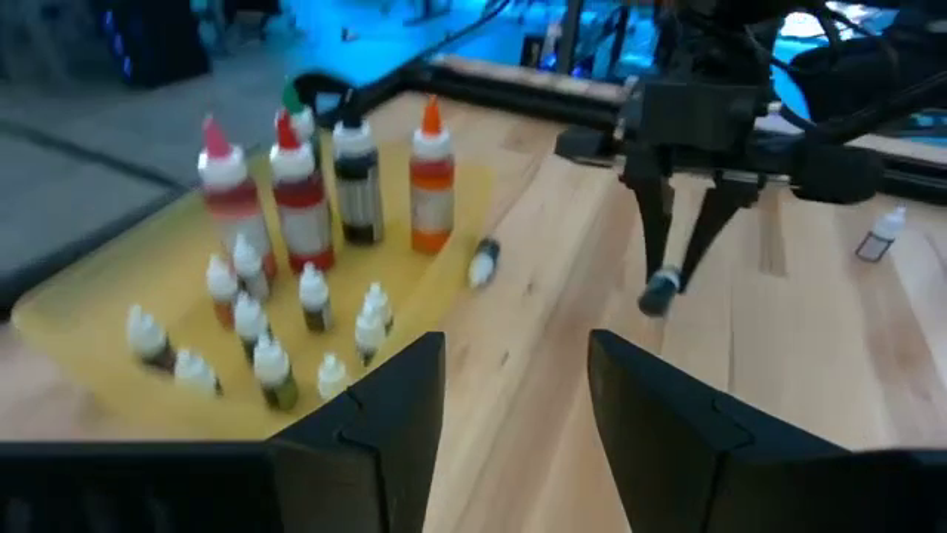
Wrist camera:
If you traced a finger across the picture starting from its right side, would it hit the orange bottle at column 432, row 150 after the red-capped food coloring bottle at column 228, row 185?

no

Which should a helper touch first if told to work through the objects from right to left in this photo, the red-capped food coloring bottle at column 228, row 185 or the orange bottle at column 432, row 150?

the orange bottle

